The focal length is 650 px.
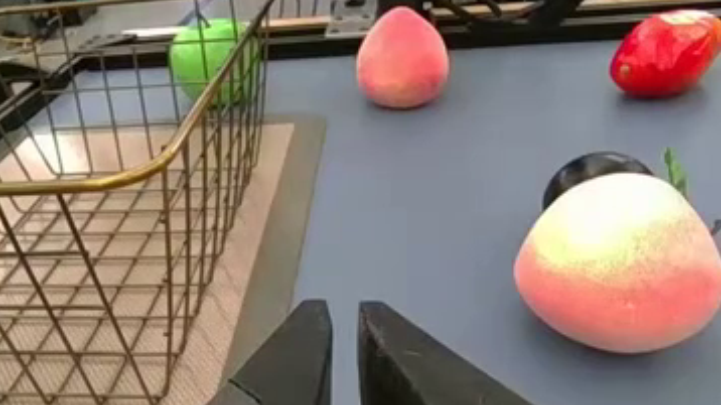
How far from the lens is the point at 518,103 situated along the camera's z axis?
57.6 cm

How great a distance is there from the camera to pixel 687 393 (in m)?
0.291

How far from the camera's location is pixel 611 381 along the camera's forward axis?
0.297m

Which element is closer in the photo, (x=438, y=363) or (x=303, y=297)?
(x=438, y=363)

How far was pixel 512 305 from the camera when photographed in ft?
1.128

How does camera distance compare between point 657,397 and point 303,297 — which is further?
point 303,297

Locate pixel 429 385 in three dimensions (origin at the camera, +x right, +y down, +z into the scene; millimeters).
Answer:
(8, 21, 75)

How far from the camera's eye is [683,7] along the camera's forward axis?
733 mm

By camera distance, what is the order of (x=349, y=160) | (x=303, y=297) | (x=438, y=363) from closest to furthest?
(x=438, y=363), (x=303, y=297), (x=349, y=160)

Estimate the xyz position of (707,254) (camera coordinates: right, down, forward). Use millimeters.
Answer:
(139, 22, 280)

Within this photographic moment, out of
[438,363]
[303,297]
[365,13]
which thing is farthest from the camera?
[365,13]

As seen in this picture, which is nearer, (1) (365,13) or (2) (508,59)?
(2) (508,59)

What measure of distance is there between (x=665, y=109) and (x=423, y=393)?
1.775 feet

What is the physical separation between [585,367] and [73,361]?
9.63 inches

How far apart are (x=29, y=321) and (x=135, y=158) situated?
21.2 cm

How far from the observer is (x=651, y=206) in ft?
0.926

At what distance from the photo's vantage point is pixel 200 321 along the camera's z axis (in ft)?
1.115

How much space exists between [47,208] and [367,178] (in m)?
0.237

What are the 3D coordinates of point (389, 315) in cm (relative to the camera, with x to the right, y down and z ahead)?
(0.4, 1.7, 10.0)

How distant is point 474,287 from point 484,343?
0.044m

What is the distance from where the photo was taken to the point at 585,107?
56.4 centimetres

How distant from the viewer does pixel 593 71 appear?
2.084 feet

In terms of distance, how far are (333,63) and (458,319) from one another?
0.432 m
